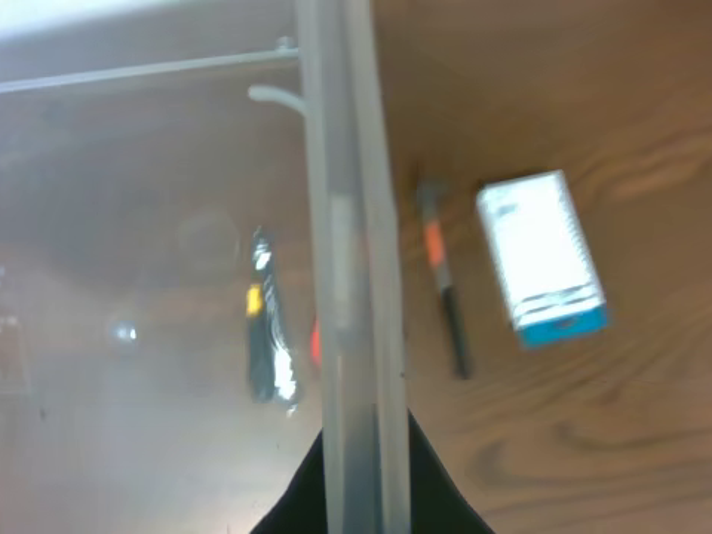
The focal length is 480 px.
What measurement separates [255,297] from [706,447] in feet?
1.371

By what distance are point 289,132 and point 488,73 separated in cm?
21.6

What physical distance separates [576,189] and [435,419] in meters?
0.260

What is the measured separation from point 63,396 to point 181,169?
233 millimetres

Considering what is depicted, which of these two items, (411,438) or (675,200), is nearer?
(411,438)

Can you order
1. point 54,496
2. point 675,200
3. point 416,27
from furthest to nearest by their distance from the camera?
point 416,27 → point 675,200 → point 54,496

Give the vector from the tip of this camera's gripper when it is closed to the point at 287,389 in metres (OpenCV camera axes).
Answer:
(-0.062, 0.073, 0.331)

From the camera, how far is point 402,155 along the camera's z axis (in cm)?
47.7

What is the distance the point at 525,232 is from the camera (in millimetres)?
453

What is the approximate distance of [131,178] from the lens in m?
0.474

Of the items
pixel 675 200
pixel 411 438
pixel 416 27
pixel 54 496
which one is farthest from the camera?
pixel 416 27

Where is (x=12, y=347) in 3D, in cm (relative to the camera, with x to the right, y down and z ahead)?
(-31.0, 7.3, 43.8)

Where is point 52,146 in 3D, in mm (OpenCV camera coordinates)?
(-303, -121, 483)

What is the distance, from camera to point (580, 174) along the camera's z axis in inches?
18.49

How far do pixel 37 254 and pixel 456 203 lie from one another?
40.1 centimetres

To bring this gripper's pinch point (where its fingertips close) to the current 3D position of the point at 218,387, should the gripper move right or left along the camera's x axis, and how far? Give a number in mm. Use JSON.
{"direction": "left", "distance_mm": 123}

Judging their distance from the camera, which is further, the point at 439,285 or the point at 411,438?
the point at 439,285

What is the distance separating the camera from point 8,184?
474mm

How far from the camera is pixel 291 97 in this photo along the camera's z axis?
0.493 m

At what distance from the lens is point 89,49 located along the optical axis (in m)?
0.508

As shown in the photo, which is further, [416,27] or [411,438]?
[416,27]

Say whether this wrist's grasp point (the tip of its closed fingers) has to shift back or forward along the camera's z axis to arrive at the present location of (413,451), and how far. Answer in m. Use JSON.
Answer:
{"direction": "back", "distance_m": 0.024}

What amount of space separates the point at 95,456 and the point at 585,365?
43.6cm

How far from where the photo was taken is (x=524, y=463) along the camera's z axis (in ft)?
1.339

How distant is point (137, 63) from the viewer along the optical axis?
1.653 ft

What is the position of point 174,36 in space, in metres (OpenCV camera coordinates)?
(-0.193, -0.245, 0.510)

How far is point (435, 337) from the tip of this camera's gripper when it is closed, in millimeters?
348
